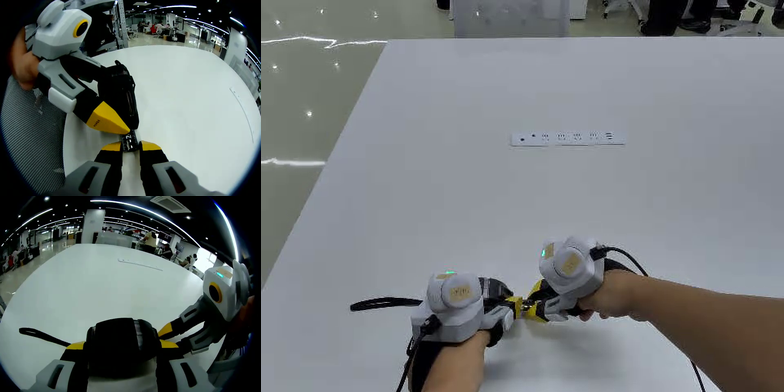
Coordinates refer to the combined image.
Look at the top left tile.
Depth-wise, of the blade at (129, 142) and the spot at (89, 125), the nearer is the spot at (89, 125).
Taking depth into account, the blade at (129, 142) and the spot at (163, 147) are 5.6 centimeters apart.
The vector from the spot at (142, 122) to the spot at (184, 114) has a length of 8.6 centimeters.
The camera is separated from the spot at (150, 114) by 15.6 centimeters.
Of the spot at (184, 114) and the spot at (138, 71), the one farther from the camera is the spot at (138, 71).
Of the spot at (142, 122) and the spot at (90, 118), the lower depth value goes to the spot at (90, 118).
